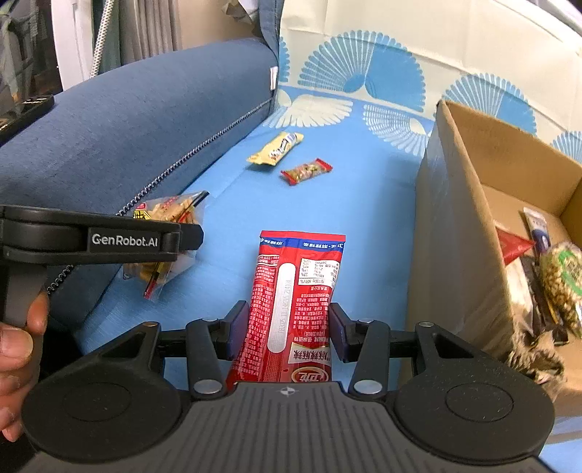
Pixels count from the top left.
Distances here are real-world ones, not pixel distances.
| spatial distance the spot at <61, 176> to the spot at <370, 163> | 40 centimetres. |
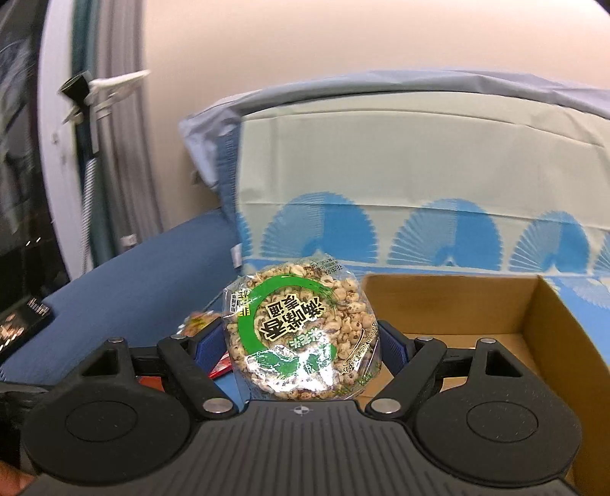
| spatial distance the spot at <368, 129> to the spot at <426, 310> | 41 centimetres. |
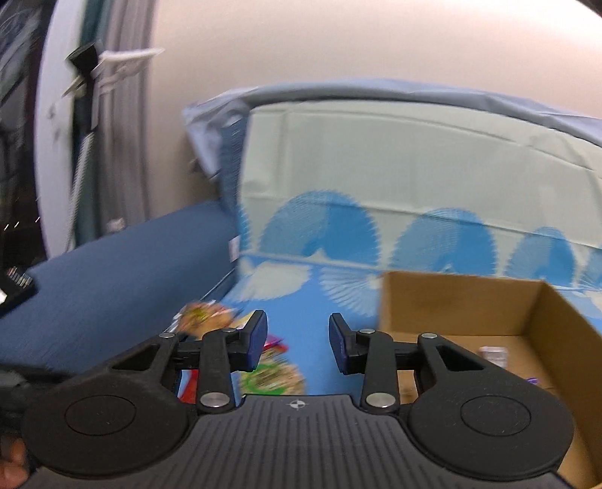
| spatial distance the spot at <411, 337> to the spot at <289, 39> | 86 centimetres. |
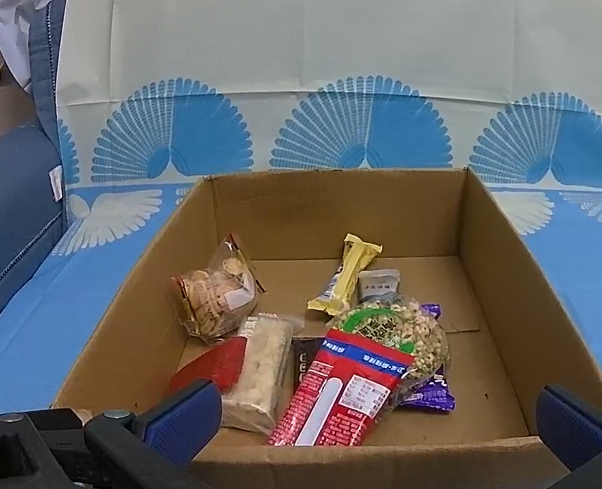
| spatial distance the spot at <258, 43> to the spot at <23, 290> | 48 centimetres. |
